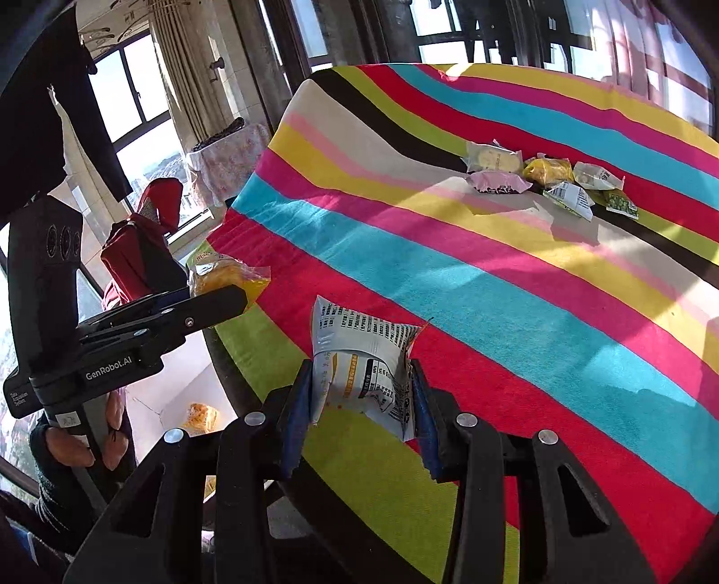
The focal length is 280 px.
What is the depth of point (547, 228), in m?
0.214
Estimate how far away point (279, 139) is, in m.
0.348
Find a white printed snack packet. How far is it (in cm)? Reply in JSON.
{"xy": [360, 364], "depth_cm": 10.3}
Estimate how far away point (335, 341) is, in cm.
10.8
